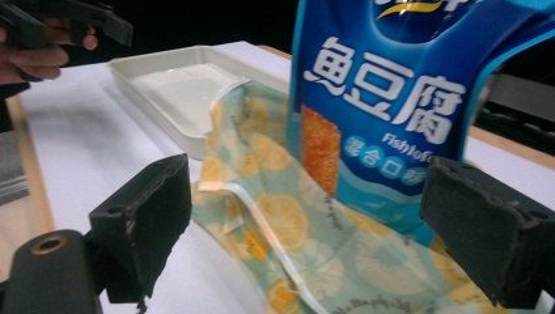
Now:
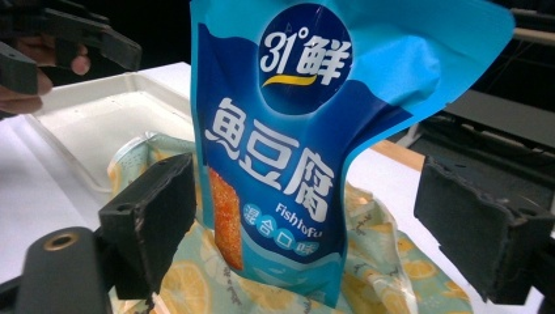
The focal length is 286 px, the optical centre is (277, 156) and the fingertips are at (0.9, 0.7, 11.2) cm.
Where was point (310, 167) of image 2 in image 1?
[428, 92]
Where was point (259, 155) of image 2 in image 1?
[370, 85]
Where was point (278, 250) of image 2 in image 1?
[381, 181]
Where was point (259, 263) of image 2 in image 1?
[355, 199]
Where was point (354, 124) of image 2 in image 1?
[490, 39]
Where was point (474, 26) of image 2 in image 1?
out of view
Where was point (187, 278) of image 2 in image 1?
[283, 208]
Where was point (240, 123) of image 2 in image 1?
[346, 60]
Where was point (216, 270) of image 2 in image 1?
[316, 198]
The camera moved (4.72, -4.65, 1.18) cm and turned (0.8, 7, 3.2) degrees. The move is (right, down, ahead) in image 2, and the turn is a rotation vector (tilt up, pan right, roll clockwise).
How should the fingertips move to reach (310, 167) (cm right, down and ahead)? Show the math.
Match in image 1: (428, 92)
Lens distortion: small
Without the rotation = (428, 92) rotated by (-0.8, -7, -3.2) degrees = (382, 93)
Disparity in y = 93 − 167 = -74 px
Pixels from centre = 93 − 156 = -63 px
Depth = (focal length × move down − pixels from centre × move ahead) ÷ disparity = (286 × (-4.65) − (-63) × 1.18) ÷ (-74) = (-1329.9 − (-74.34)) ÷ (-74) = -1255.56 ÷ (-74) = 17.0 cm
Right of the camera = (x − centre x) × depth ÷ focal length = (310 − 277) × 17.0 ÷ 286 = 2.0 cm
Down from the camera = (y − centre y) × depth ÷ focal length = (167 − 156) × 17.0 ÷ 286 = 0.7 cm
From the fingertips = (right, down, depth) − fingertips = (2.0, 0.7, 17.0) − (0.9, 0.7, 11.2) = (1.1, 0.0, 5.8) cm
Would the fingertips close on that exact spot? no
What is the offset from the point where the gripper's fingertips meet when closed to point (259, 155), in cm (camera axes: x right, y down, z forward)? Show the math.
Match in image 1: (370, 85)
Lens distortion: small
Without the rotation = (370, 85) rotated by (-0.8, -7, -3.2) degrees = (329, 87)
Disparity in x = 329 − 259 = 70 px
Pixels from centre = 329 − 277 = 52 px
Depth = (focal length × move right − pixels from centre × move ahead) ÷ disparity = (286 × 4.72 − 52 × 1.18) ÷ 70 = (1349.92 − 61.36) ÷ 70 = 1288.56 ÷ 70 = 18.4 cm
Right of the camera = (x − centre x) × depth ÷ focal length = (259 − 277) × 18.4 ÷ 286 = -1.2 cm
Down from the camera = (y − centre y) × depth ÷ focal length = (155 − 156) × 18.4 ÷ 286 = -0.1 cm
From the fingertips = (right, down, depth) − fingertips = (-1.2, -0.1, 18.4) − (0.9, 0.7, 11.2) = (-2.1, -0.8, 7.2) cm
Would the fingertips close on that exact spot? no
